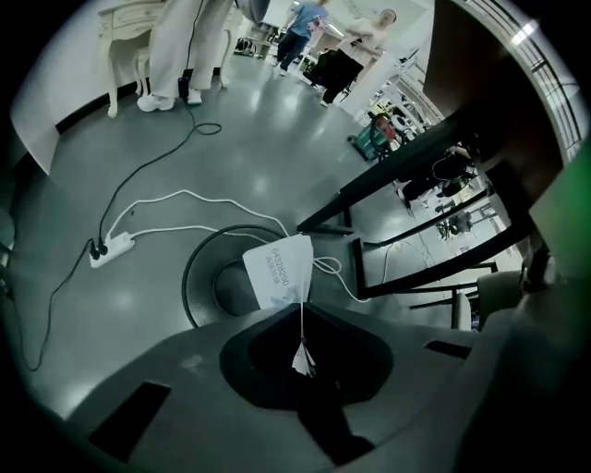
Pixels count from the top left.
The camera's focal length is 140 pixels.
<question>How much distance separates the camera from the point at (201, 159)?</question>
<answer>Roughly 53.8 cm from the viewpoint.</answer>
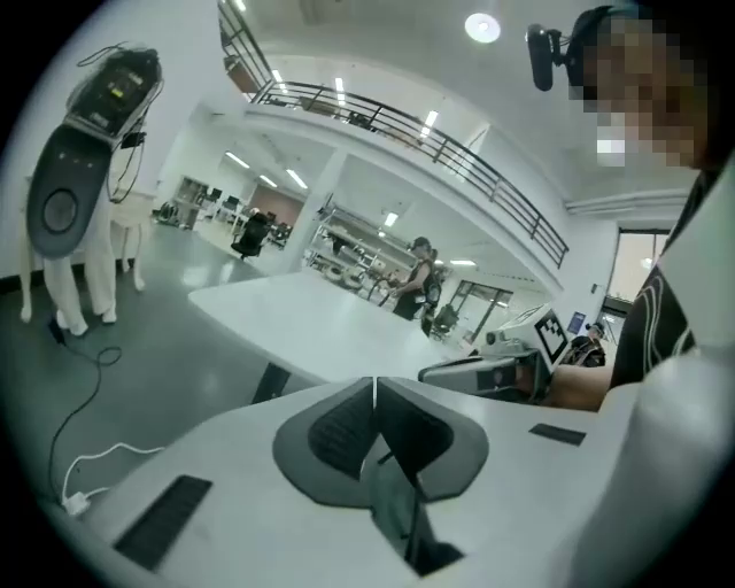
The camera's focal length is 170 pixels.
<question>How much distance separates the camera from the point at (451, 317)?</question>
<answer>Roughly 545.5 cm from the viewpoint.</answer>
